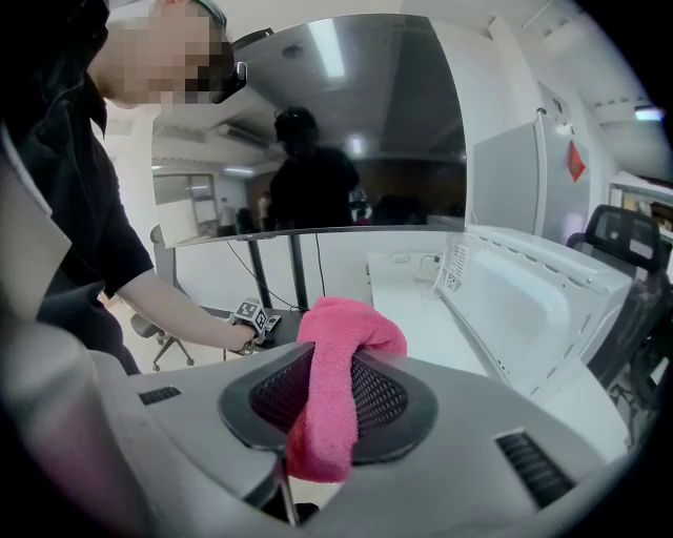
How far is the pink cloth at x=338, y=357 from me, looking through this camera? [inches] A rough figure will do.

3 in

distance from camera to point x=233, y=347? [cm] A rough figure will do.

37 cm

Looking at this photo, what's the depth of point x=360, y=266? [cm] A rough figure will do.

108 cm

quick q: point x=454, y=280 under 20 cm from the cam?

No

